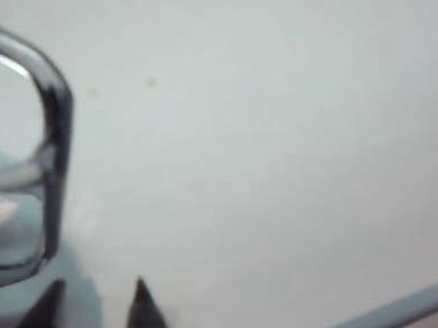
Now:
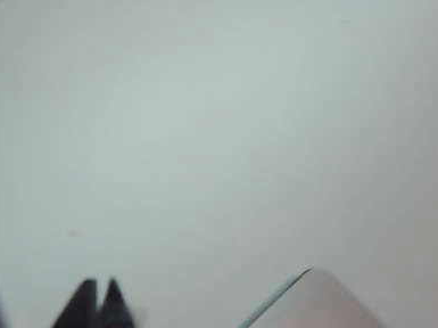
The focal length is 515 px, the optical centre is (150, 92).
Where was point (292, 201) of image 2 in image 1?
out of view
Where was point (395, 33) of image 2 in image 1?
out of view
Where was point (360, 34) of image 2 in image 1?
out of view
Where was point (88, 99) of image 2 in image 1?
out of view
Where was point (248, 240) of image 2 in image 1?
[434, 197]
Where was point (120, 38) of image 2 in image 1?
out of view
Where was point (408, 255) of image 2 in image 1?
out of view
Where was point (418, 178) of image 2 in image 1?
out of view
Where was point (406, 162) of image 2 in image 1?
out of view
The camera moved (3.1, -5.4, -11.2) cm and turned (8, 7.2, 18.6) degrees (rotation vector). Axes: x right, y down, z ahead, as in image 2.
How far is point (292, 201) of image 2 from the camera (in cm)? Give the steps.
Match in image 1: out of view, so can't triangulate
Depth by eye ≈ 31.9 cm
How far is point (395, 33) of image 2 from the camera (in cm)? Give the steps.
Match in image 1: out of view, so can't triangulate
Depth by eye ≈ 41.0 cm
